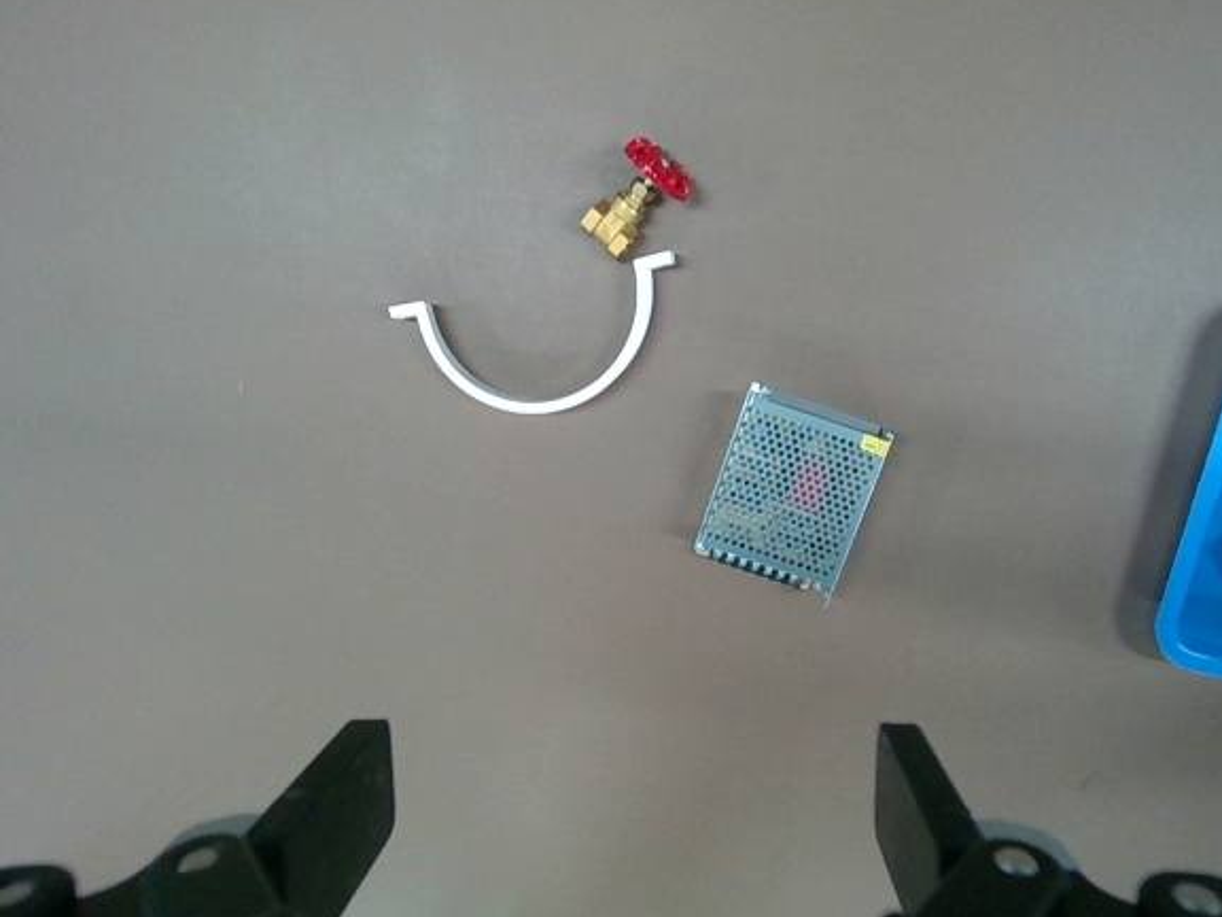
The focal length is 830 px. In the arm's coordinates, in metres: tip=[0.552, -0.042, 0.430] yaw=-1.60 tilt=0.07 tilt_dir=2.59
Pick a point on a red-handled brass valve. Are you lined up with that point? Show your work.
Red-handled brass valve: pixel (616, 219)
Going straight down, the gripper lands at: (692, 454)
Offset right in the picture ≈ -0.047 m
Offset up in the picture ≈ 0.162 m
Picture right, in the arm's axes = (cos(yaw), sin(yaw)) = (cos(-1.60), sin(-1.60)) = (-0.029, -1.000)
Picture up, in the arm's axes = (-sin(yaw), cos(yaw)) = (1.000, -0.029)
Move = offset right × picture right + offset up × picture up = -0.047 × (-0.029, -1.000) + 0.162 × (1.000, -0.029) = (0.163, 0.042) m
Target = tip + move = (0.552, -0.042) + (0.163, 0.042) = (0.715, 0.000) m
Length of the move = √(0.163² + 0.042²) = 0.168 m
Lined up (within 0.02 m)? 0.168 ≥ 0.02, so no
